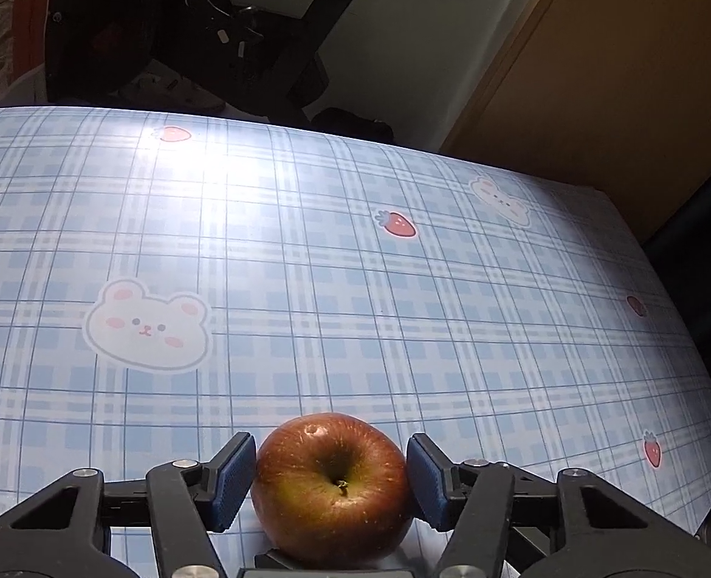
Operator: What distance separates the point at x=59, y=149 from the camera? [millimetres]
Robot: Looks like 261 millimetres.
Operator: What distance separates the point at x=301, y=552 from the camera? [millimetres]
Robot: Looks like 130 millimetres.
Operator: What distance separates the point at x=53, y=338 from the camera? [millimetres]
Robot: Looks like 187 millimetres.
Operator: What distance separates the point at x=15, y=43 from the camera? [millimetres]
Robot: Looks like 625 millimetres.
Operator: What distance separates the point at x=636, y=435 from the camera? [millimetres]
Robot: Looks like 290 millimetres.
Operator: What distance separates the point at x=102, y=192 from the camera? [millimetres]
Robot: Looks like 251 millimetres.
